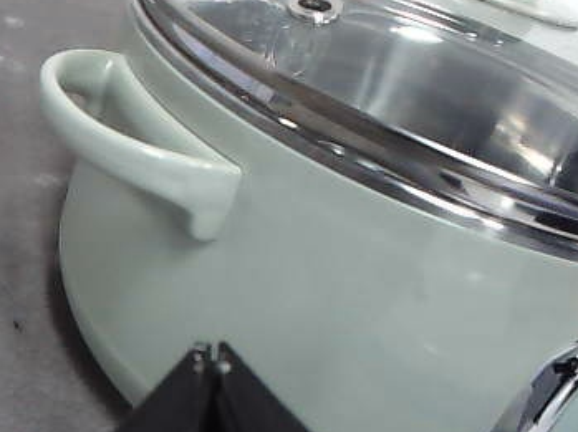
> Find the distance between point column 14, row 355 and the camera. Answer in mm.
Somewhere near 278 millimeters.
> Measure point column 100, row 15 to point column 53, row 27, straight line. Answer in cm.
6.2 centimeters
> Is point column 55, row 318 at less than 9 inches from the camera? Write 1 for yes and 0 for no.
0
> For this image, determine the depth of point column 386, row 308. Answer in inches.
7.9 inches or so.
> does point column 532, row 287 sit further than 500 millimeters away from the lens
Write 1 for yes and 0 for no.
0
